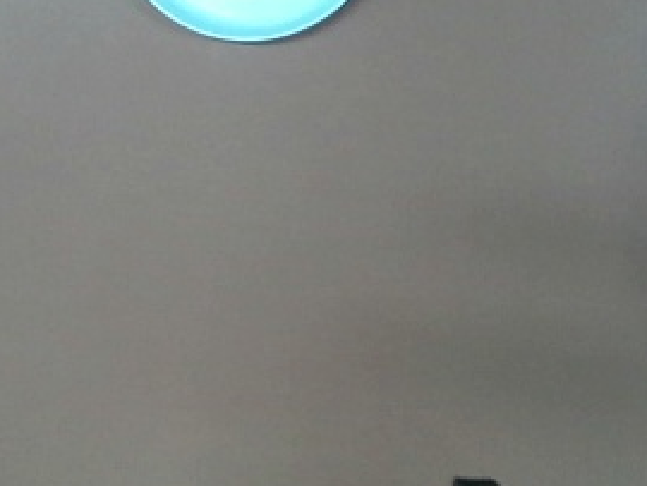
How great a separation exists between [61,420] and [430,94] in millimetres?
349

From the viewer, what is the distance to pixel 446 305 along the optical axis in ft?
2.137

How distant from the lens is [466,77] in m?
0.621

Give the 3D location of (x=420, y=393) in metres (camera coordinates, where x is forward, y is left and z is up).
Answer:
(0.664, -0.066, -0.104)

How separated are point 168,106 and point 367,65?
137 millimetres

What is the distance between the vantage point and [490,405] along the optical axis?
0.665 metres

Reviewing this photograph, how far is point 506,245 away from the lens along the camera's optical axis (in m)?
0.643

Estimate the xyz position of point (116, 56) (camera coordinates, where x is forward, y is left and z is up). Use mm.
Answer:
(617, 142, 128)

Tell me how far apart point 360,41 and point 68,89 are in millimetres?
202

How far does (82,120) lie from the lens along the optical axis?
625 mm

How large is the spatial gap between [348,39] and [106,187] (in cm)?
19.4

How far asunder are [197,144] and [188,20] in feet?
0.278

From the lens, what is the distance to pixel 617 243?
2.110 feet

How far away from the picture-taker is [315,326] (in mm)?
654

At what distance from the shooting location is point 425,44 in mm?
617

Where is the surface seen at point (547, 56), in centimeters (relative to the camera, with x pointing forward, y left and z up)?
(61.9, -14.6, 12.4)

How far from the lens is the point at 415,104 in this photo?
2.049 feet

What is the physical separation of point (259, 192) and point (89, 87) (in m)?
0.137
